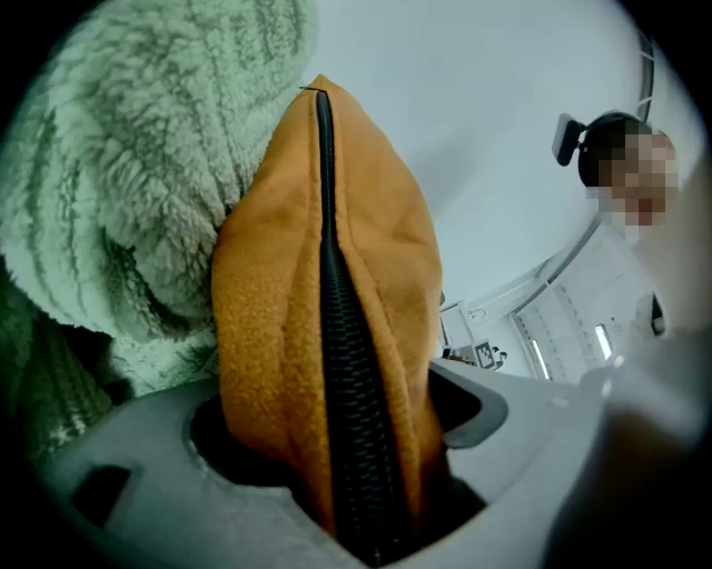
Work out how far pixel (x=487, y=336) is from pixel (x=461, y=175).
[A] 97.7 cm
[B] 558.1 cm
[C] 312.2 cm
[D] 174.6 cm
[B]
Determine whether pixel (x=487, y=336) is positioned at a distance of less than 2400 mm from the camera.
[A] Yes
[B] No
[B]
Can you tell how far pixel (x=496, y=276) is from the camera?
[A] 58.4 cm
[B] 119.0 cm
[B]
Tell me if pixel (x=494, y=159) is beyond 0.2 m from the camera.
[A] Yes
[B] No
[A]
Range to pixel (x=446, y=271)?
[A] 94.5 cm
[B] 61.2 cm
[A]
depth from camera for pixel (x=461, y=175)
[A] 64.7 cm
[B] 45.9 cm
[B]
